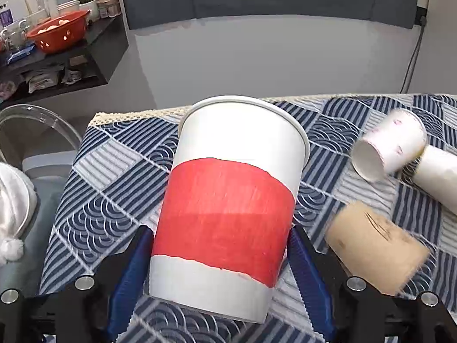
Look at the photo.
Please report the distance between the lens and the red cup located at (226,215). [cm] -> Close to 10.0 cm.
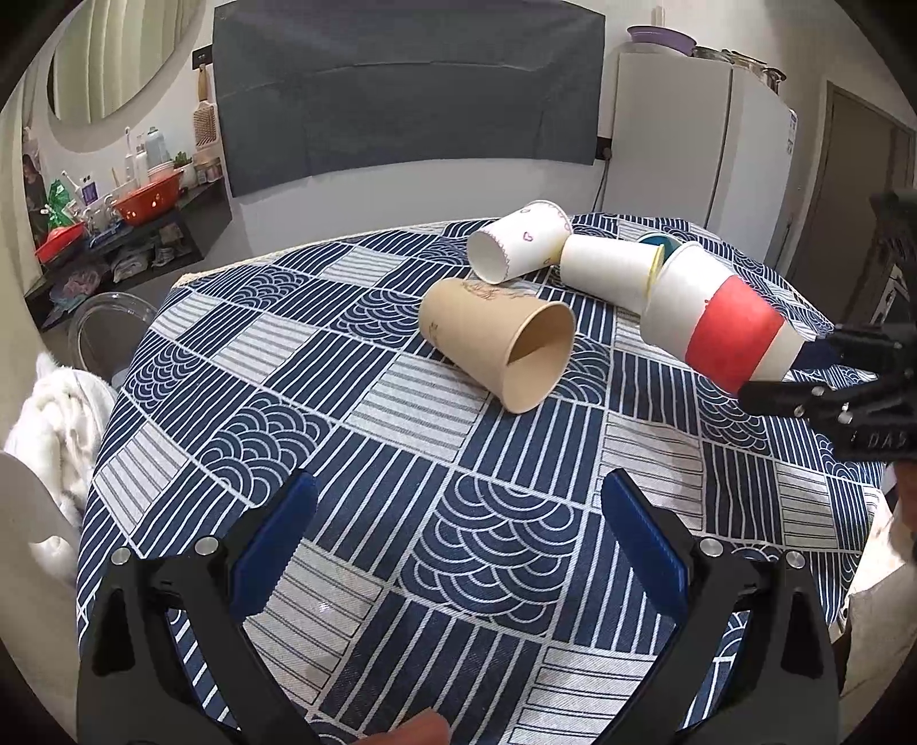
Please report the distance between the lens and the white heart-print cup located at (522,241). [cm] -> Close to 29.5 cm.
